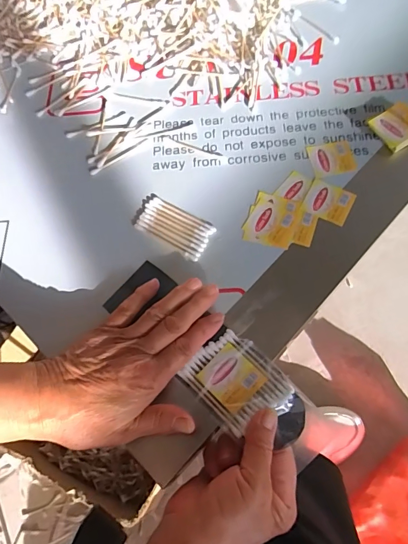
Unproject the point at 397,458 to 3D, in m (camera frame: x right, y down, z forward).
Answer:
(0.333, 0.320, 0.665)

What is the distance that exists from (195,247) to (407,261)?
640 mm

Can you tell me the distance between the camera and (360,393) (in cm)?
73.5

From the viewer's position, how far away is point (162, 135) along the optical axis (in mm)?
423

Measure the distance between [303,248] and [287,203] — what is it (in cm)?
5.1

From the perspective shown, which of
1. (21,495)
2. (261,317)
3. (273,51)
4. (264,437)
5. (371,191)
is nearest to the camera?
(264,437)

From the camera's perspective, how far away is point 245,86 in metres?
0.44

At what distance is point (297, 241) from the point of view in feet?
1.19

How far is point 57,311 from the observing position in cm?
35.7

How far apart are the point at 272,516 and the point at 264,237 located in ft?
0.74

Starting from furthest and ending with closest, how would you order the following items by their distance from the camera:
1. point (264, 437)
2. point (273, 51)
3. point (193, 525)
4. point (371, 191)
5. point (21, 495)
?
point (21, 495) → point (273, 51) → point (371, 191) → point (264, 437) → point (193, 525)

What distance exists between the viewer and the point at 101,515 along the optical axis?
0.831 feet

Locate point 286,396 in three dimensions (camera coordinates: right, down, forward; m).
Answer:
(0.065, 0.098, 0.304)

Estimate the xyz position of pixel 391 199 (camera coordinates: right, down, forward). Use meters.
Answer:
(0.181, -0.070, 0.372)

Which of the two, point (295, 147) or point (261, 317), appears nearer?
point (261, 317)

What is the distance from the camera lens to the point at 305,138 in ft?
1.35

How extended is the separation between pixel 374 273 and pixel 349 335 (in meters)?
0.14

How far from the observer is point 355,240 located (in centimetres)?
36.0

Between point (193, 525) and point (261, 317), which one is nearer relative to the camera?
point (193, 525)

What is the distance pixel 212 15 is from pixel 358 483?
2.439 ft

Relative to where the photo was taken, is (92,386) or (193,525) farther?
(92,386)

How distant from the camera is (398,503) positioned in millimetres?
589

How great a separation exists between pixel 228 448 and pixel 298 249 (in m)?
0.18
